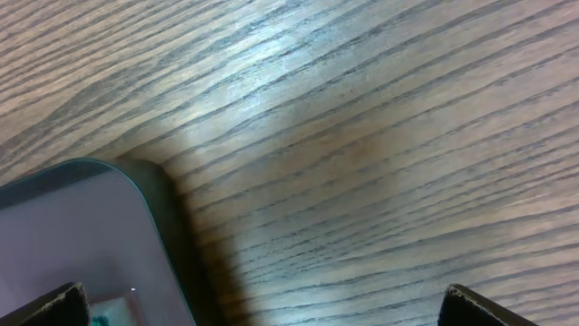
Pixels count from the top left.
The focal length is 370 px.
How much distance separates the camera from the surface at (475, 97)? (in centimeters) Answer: 16.3 cm
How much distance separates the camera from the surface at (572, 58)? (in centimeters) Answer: 15.9 cm
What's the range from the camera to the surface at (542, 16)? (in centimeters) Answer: 15.6 cm
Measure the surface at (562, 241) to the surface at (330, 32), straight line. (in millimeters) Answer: 139 mm
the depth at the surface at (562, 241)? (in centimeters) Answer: 17.2 cm
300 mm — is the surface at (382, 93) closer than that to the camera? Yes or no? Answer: yes
